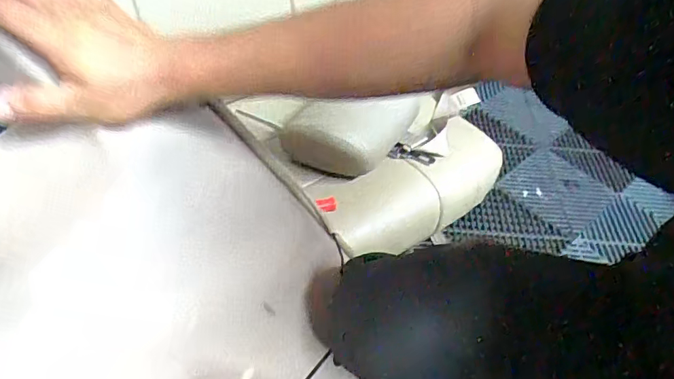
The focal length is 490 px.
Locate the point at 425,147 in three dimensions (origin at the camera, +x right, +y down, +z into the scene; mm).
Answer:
(158, -75, 880)

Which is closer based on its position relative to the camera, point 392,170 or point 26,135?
point 26,135

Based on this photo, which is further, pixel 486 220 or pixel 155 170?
pixel 486 220

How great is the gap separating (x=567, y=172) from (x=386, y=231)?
501 mm

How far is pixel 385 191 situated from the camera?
0.860m

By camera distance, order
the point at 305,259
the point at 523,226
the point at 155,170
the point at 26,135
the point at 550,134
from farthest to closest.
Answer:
the point at 550,134 → the point at 523,226 → the point at 305,259 → the point at 155,170 → the point at 26,135

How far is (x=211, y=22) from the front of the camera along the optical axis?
1324 millimetres

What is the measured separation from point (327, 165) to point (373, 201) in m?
0.101

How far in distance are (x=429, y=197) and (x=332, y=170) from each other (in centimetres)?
17.8

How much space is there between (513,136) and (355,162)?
0.507m

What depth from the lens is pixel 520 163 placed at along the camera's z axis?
1.115 metres

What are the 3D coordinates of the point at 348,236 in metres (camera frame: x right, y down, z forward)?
(0.021, 0.082, 0.856)

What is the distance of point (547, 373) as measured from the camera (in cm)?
46.6

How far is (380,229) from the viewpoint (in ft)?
2.850

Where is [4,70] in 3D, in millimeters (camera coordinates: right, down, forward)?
(-242, -86, 359)

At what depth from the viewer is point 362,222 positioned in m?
0.852

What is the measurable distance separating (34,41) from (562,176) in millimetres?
1043

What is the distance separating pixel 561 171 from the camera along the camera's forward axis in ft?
3.636

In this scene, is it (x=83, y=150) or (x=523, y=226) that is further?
(x=523, y=226)

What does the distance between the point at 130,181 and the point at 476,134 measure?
2.312ft

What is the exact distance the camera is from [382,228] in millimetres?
869

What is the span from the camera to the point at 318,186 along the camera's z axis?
85.5 centimetres

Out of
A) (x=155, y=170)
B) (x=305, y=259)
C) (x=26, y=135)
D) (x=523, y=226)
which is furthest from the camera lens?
(x=523, y=226)
